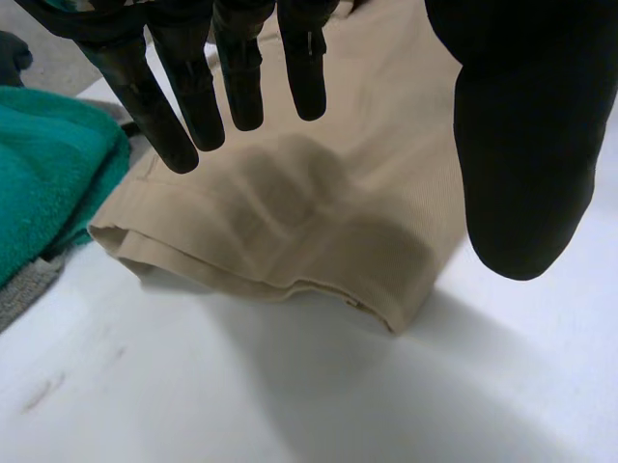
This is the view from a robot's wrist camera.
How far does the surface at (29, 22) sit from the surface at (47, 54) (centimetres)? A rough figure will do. 4 centimetres.
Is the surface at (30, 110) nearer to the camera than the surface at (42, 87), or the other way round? The surface at (30, 110).
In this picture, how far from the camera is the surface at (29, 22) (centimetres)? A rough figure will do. 57 centimetres.
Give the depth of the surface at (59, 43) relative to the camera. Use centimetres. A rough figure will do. 60 centimetres.
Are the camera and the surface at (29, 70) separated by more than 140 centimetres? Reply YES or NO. NO.
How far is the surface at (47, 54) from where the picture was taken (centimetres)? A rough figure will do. 60 centimetres.
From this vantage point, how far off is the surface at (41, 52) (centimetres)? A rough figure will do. 59 centimetres.
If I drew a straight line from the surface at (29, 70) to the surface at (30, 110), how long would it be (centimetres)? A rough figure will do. 36 centimetres.
